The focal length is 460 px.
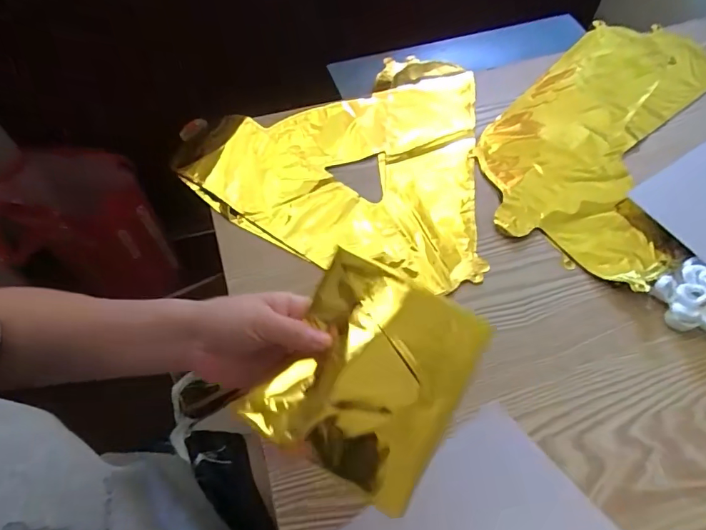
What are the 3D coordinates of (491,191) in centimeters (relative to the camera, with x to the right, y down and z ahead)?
(15.8, -8.3, 52.3)

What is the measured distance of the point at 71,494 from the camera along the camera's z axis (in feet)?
0.814

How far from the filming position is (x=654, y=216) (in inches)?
20.11

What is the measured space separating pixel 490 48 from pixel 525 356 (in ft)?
1.653

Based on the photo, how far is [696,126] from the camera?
1.893ft

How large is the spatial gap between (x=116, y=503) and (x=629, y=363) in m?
0.426

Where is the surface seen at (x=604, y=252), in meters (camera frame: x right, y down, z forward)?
(0.265, -0.013, 0.478)

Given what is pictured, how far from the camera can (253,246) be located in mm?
561

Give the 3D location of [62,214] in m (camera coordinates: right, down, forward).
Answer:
(-0.662, -0.115, 1.072)

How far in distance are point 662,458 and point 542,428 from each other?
4.00 inches

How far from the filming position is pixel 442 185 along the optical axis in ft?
1.708

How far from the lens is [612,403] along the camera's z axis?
40.5cm

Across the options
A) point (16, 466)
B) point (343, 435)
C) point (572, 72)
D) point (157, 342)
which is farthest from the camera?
point (572, 72)

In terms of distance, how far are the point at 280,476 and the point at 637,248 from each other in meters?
0.420

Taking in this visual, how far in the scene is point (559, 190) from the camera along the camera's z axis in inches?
20.56

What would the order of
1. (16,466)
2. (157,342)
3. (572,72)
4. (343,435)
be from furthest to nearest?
(572,72) → (157,342) → (343,435) → (16,466)

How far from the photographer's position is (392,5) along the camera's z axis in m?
1.159

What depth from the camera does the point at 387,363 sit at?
0.308 m

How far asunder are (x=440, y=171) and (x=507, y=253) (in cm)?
12.5

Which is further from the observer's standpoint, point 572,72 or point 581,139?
point 572,72

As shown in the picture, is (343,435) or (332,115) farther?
(332,115)

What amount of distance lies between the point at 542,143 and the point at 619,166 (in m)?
0.095
